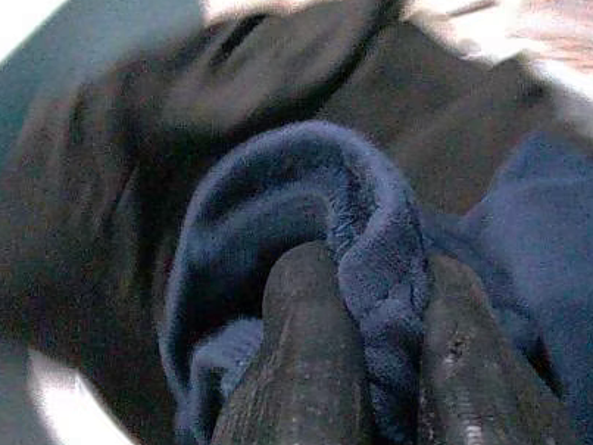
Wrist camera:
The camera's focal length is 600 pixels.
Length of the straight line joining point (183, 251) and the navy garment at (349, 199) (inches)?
1.5 inches.
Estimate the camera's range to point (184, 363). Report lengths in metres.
0.116 metres.
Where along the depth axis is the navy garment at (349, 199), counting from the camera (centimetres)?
9.0 centimetres.
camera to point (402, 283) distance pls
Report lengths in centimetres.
7.6 centimetres.
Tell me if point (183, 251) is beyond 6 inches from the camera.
No.
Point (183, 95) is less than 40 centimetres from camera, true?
Yes.
